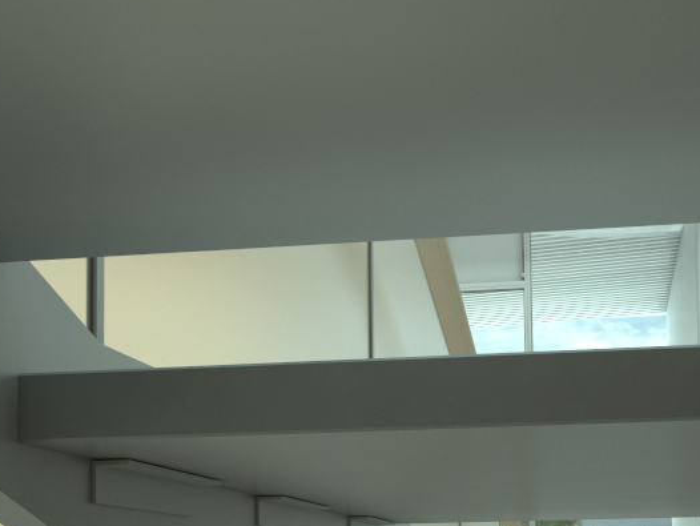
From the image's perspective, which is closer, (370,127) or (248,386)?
(370,127)

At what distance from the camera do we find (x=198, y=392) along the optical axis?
1.13 meters

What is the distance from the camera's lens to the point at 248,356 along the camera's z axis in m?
1.95

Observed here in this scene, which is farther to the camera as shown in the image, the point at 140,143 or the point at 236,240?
the point at 236,240

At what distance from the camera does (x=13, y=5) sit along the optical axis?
0.69 metres

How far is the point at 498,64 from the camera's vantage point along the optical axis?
0.73m

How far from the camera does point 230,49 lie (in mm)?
727

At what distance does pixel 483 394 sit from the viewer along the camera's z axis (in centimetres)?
106

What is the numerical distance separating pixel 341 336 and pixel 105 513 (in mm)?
1311

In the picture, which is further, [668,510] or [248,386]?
[668,510]

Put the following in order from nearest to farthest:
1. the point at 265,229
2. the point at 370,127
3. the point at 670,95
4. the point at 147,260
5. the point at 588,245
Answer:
the point at 670,95 → the point at 370,127 → the point at 265,229 → the point at 147,260 → the point at 588,245

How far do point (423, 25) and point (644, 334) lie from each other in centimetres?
1250

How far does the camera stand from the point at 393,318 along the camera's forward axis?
3211 mm

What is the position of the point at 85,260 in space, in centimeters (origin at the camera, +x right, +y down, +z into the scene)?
(-31, 0, 140)

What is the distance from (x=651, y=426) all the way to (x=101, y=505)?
0.65m

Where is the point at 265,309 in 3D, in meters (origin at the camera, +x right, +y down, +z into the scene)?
(-0.15, 0.09, 2.07)

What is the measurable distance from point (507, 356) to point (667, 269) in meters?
12.3

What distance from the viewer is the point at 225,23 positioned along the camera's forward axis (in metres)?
0.70

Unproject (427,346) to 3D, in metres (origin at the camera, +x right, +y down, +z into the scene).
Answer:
(0.25, 0.27, 3.76)

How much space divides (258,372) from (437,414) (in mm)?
182

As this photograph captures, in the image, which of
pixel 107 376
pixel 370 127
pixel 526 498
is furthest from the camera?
pixel 526 498

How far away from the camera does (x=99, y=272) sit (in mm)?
1423

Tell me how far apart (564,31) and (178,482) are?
1.01 m
